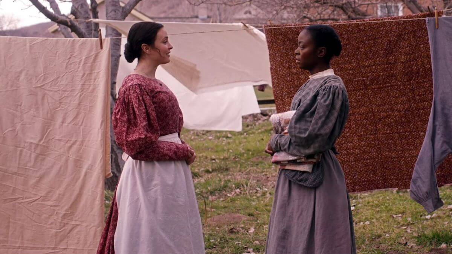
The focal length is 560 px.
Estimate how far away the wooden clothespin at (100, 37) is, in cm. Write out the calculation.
Opposite edges: (99, 28), (101, 49)
True size ≈ 14.5 cm
Size in the image = sqrt((101 - 99)^2 + (49 - 28)^2) = 21 px
Depth = focal length * true size / size in the image = 560 * 14.5 / 21 = 386.7 cm
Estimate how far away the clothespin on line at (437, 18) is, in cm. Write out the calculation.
Opposite edges: (436, 7), (437, 29)
True size ≈ 14.8 cm
Size in the image = sqrt((437 - 436)^2 + (29 - 7)^2) = 22 px
Depth = focal length * true size / size in the image = 560 * 14.8 / 22 = 376.7 cm
